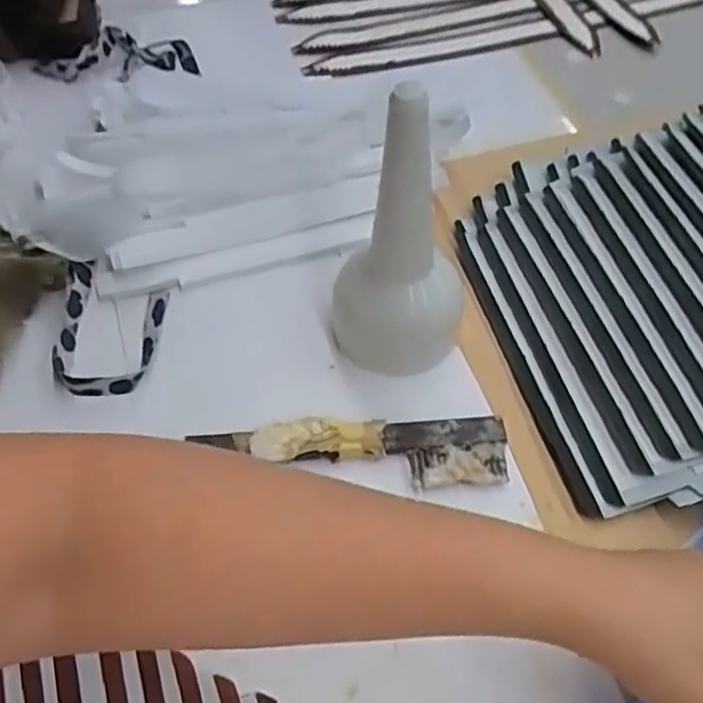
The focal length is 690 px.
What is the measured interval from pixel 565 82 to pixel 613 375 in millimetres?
345

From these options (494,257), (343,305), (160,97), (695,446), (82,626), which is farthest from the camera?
(160,97)

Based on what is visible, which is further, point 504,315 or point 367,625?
point 504,315

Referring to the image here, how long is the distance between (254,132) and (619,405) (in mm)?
348

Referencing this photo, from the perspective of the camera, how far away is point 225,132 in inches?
22.16

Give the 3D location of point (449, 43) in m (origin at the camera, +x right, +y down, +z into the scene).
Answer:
(0.097, -0.307, 0.683)

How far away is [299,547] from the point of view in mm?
256

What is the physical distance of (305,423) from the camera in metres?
0.42

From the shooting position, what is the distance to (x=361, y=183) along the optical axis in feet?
1.77

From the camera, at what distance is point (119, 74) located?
645 mm

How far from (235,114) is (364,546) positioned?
42.9 cm

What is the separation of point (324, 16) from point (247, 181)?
269 mm

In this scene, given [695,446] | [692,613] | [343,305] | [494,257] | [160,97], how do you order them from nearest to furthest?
1. [692,613]
2. [695,446]
3. [343,305]
4. [494,257]
5. [160,97]

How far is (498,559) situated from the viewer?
0.26m

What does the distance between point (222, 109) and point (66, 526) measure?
0.44m

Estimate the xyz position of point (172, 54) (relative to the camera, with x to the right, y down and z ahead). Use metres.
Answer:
(-0.170, -0.283, 0.654)

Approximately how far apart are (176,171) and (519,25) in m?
0.39

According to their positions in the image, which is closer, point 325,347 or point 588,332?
point 588,332

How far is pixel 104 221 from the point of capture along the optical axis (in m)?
0.53

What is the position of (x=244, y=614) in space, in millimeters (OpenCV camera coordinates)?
(-40, 99, 259)

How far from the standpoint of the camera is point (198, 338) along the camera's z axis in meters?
0.53

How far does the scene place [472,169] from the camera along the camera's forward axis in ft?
1.83

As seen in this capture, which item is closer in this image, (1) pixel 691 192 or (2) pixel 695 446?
(2) pixel 695 446
